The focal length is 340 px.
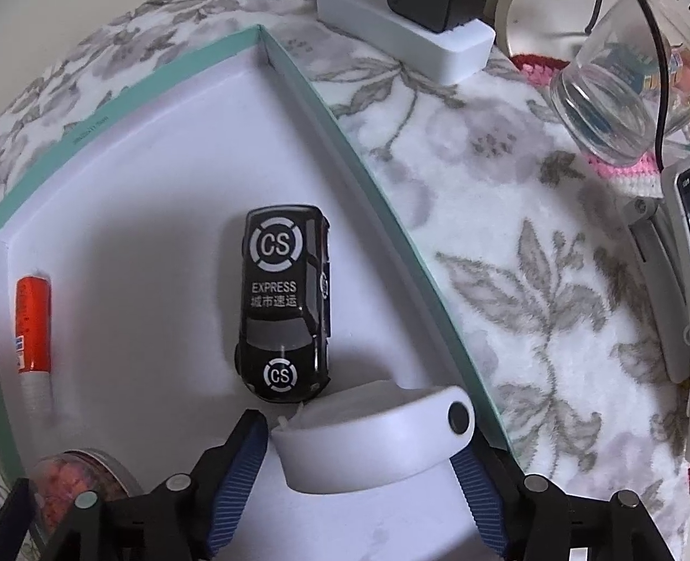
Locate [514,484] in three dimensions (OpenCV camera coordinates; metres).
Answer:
(0.043, 0.050, 0.066)

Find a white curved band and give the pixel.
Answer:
(376, 442)

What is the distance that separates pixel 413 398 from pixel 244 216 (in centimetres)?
10.6

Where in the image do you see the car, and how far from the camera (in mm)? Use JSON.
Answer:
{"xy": [285, 303], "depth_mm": 105}

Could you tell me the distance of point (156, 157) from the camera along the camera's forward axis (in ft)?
0.523

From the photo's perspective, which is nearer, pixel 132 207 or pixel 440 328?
pixel 440 328

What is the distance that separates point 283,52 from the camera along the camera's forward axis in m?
0.138

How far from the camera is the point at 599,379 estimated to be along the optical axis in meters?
0.122

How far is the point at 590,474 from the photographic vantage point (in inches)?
4.31

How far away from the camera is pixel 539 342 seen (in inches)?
5.02

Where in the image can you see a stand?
[667, 295]

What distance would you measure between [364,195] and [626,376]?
0.152 metres

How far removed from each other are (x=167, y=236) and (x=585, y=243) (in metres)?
0.203

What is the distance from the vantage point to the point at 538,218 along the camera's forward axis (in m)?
0.143

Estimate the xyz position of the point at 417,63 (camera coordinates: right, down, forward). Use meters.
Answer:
(0.040, -0.128, 0.167)

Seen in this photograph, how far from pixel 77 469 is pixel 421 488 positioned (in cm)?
14.8

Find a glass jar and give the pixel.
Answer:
[618,97]

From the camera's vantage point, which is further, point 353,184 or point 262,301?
point 353,184

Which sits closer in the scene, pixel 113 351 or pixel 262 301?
pixel 262 301

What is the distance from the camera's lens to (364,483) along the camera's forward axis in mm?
73

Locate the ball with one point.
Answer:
(76,480)

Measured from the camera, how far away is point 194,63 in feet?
0.501

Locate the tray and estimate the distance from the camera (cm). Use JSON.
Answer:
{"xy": [403, 245], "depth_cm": 11.5}
